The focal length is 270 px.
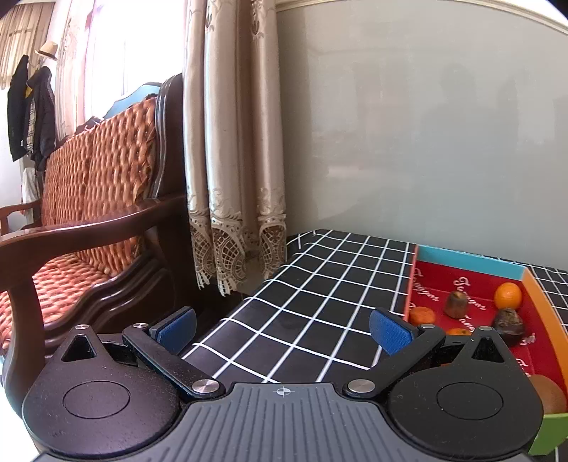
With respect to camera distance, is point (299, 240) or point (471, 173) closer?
point (471, 173)

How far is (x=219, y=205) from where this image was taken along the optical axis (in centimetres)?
50.4

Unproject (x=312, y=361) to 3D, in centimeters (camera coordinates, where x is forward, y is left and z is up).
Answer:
(22.0, -2.6, -10.5)

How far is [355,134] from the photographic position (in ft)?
1.640

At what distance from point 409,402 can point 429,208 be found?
511 mm

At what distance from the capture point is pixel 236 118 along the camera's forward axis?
474mm

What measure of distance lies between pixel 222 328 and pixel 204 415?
22.5cm

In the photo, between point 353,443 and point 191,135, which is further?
point 191,135

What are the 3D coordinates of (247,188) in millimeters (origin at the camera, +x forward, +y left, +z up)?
(549, 76, 120)

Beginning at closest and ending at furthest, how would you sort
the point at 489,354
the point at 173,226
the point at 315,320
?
1. the point at 489,354
2. the point at 315,320
3. the point at 173,226

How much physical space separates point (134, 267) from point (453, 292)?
0.641 metres

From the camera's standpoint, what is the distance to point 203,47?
41.4 centimetres

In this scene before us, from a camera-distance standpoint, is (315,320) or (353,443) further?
(315,320)

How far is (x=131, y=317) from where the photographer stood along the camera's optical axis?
51.9 cm

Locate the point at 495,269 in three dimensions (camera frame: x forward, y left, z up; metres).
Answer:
(0.261, -0.276, -0.032)

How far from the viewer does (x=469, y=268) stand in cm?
28.2

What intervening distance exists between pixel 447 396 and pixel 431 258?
29.7 cm

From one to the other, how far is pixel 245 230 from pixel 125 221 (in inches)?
10.12

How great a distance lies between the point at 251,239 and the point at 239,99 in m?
0.306

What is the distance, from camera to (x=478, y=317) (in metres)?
0.246

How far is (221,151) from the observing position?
0.477 meters

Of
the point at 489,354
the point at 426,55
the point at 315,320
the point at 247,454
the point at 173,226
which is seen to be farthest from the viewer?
the point at 173,226

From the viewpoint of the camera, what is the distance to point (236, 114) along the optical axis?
479 mm
